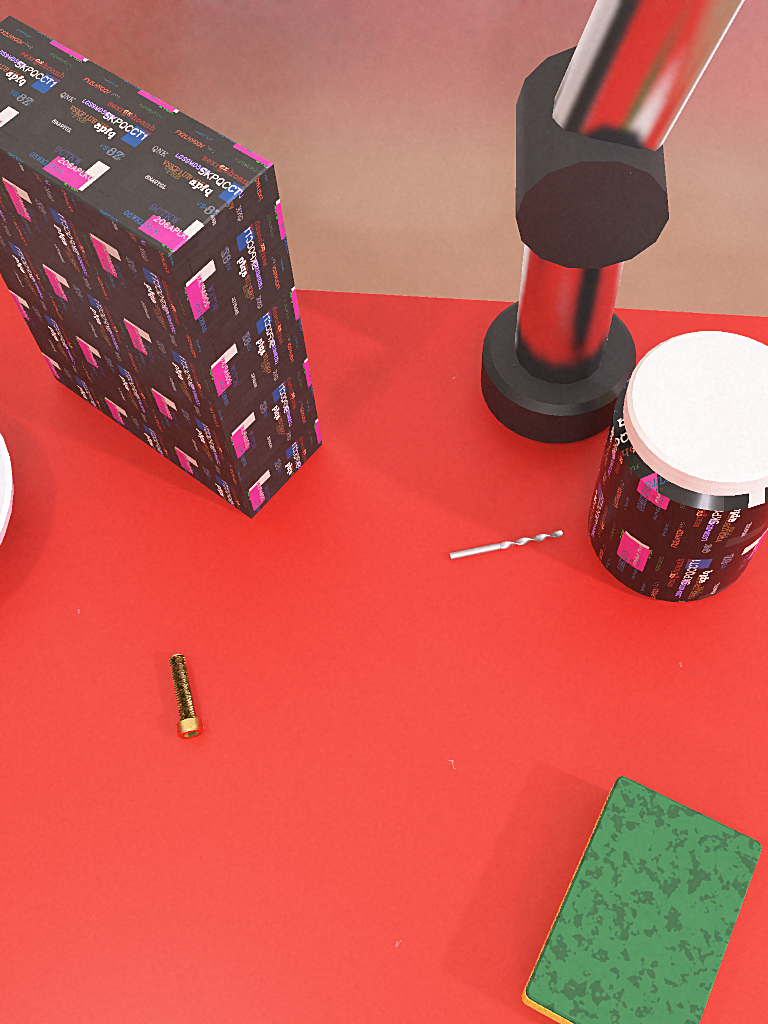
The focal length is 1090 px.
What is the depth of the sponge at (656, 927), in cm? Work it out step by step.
Real size: about 6.6 cm
Edge pixels: (567, 889), (722, 956)
Size in pixels = sqrt((722 - 567)^2 + (956 - 889)^2) = 169 px
Depth = focal length * real size / size in pixels = 1090 * 6.6 / 169 = 42.6 cm
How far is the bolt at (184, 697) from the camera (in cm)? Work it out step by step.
Real size: about 4.1 cm
Edge pixels: (177, 654), (191, 737)
Size in pixels = sqrt((191 - 177)^2 + (737 - 654)^2) = 84 px
Depth = focal length * real size / size in pixels = 1090 * 4.1 / 84 = 53.2 cm
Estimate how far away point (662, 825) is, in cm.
46.3
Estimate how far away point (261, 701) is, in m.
0.529
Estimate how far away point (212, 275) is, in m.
0.429
